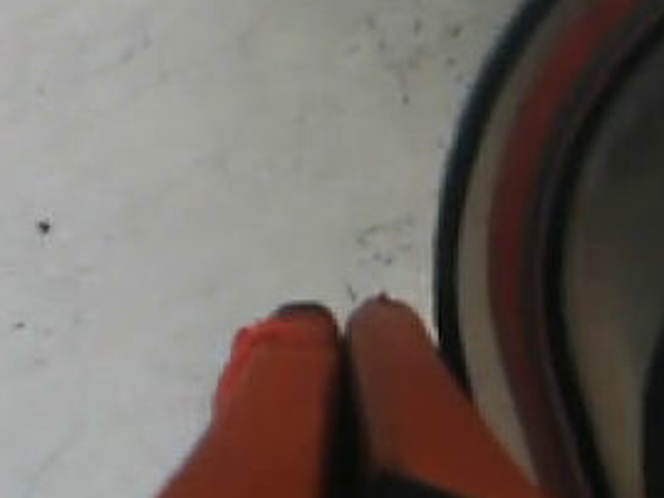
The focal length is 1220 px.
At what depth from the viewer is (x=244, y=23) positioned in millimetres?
157

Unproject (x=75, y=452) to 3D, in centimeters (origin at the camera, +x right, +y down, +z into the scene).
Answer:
(-3.5, 2.7, 17.4)

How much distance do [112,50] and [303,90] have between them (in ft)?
0.084

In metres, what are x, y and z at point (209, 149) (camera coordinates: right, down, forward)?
(-0.016, -0.013, 0.162)

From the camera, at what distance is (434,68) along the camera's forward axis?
163 millimetres

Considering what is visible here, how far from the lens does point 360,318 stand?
11.4 centimetres

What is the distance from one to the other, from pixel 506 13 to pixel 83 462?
0.278ft

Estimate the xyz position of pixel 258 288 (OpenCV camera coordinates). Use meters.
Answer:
(-0.010, 0.005, 0.170)

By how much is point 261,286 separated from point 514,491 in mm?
87

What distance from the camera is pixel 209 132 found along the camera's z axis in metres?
0.162

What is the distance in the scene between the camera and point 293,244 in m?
0.168

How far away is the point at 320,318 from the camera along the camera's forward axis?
4.51 inches

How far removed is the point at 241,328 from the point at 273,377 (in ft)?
0.229

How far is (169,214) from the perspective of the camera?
165mm

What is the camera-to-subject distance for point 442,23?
6.33 inches

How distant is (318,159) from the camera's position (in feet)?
0.541

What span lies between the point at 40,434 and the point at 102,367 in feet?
0.041

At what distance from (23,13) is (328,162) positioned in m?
0.045
